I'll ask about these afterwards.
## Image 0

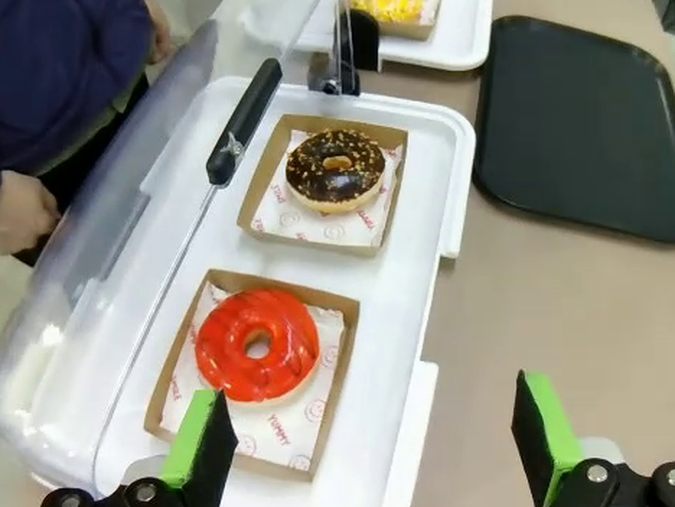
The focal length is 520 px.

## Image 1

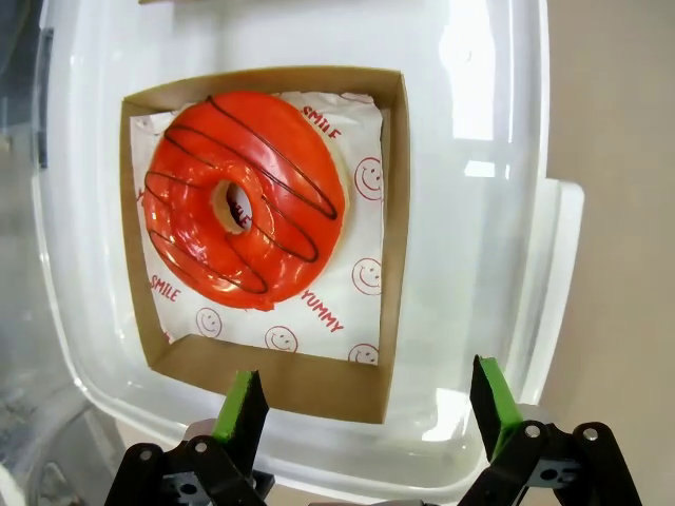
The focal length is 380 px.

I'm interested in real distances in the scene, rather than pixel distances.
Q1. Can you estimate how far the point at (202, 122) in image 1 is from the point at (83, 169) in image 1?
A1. about 14.1 cm

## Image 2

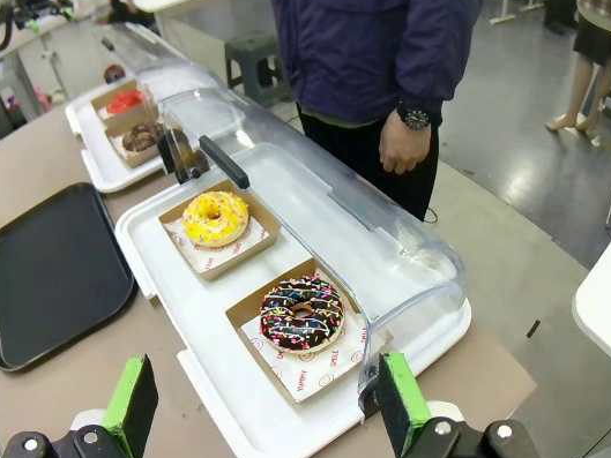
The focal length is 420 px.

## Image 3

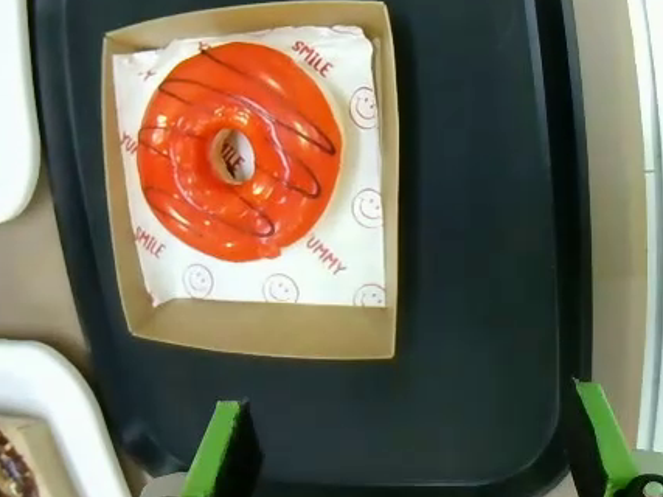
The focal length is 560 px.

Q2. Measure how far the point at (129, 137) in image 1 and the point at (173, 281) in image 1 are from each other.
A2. about 7.9 cm

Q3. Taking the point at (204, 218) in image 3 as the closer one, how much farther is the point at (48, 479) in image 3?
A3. about 9.0 cm

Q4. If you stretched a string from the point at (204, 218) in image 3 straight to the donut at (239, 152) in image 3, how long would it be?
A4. about 3.4 cm

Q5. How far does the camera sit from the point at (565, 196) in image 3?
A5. about 22.9 cm

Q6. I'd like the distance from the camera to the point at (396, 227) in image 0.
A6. about 47.4 cm

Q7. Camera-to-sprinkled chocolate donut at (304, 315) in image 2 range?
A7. about 44.7 cm

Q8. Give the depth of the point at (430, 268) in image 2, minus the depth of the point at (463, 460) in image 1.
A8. 16.4 cm

